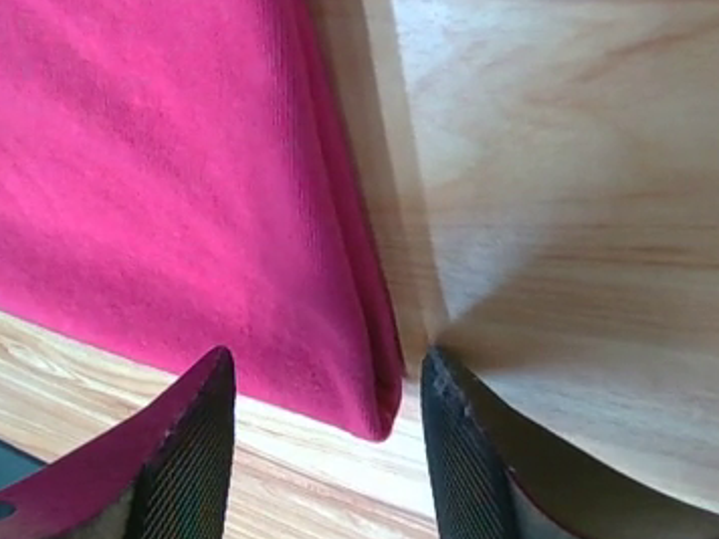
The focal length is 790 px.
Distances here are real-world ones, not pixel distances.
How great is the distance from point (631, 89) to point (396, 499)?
12.1cm

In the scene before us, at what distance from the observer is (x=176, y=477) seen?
9.1cm

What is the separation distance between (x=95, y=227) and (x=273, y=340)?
0.172ft

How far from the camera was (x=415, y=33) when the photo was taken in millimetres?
110

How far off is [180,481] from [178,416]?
0.48 inches

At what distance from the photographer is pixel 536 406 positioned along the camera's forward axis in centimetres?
14.1

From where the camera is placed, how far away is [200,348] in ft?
0.591

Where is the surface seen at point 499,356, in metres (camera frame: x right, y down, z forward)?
(0.025, 0.015, 0.139)

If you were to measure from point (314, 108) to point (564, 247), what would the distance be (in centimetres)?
4.4

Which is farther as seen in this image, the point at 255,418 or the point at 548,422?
the point at 255,418

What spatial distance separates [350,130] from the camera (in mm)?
127

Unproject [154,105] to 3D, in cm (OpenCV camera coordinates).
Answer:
(-3.7, -3.0, 14.1)

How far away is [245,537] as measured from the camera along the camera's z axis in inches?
10.17

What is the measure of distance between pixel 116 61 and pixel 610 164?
8.9cm

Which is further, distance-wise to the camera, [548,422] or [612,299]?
[548,422]

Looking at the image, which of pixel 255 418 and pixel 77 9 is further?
pixel 255 418

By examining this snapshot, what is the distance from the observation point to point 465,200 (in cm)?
12.2

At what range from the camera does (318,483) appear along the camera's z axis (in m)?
0.205

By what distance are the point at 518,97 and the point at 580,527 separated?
0.198 ft

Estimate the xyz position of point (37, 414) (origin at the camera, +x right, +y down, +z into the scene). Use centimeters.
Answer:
(-12.9, 5.8, 31.0)

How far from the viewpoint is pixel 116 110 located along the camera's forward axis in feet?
0.488

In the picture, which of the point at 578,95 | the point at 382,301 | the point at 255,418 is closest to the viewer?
the point at 578,95

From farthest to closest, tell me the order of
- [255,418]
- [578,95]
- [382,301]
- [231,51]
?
[255,418] → [382,301] → [231,51] → [578,95]
